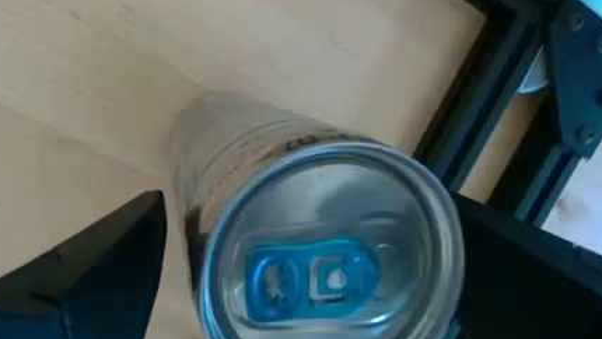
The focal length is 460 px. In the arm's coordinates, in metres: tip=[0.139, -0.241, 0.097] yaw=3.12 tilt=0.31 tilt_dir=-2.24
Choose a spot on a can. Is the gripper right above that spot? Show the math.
Can: at (325, 271)
Where the gripper would land: (291, 213)
Offset right in the image ≈ -0.001 m
Offset up in the image ≈ -0.004 m
Image right, in the arm's axes = (cos(yaw), sin(yaw)) = (cos(3.12), sin(3.12)) = (-1.000, 0.022)
Image up, in the arm's axes = (-sin(yaw), cos(yaw)) = (-0.022, -1.000)
Move = offset right × image right + offset up × image up = -0.001 × (-1.000, 0.022) + (-0.004) × (-0.022, -1.000) = (0.001, 0.004) m
Goal = tip + move = (0.139, -0.241) + (0.001, 0.004) = (0.140, -0.237) m
Distance to move = √(0.001² + 0.004²) = 0.004 m
Lined up (within 0.02 m)? 0.004 < 0.02, so yes
